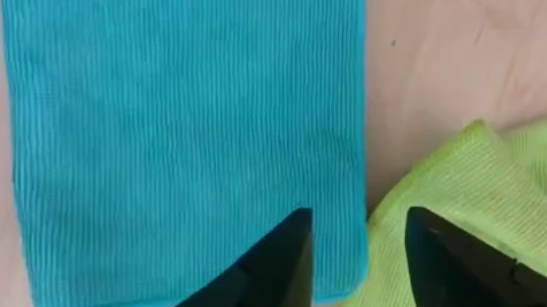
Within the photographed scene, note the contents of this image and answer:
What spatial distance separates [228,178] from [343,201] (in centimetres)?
5.3

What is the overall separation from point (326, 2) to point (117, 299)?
15.9cm

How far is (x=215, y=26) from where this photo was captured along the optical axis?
0.189 meters

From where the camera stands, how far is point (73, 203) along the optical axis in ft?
0.623

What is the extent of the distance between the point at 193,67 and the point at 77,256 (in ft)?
0.308

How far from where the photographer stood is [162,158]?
0.629ft

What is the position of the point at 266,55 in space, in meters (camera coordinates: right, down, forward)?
(-0.003, -0.043, 0.192)

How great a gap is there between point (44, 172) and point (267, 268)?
0.149 meters

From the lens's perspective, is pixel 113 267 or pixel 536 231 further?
pixel 113 267

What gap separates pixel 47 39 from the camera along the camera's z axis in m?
0.186

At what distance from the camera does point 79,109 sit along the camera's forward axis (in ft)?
0.617

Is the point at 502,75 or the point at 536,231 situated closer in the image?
the point at 536,231

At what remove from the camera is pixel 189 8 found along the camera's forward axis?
188 mm

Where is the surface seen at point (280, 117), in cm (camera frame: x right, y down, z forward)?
(0.4, -1.6, 19.4)

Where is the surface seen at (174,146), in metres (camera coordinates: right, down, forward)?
(-0.042, -0.003, 0.192)

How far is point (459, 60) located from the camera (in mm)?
202

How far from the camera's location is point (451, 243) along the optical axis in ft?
0.265

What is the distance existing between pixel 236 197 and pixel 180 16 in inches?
3.18

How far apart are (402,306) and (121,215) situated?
5.20 inches

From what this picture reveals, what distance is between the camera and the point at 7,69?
0.186 meters

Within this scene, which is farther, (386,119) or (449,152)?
(386,119)
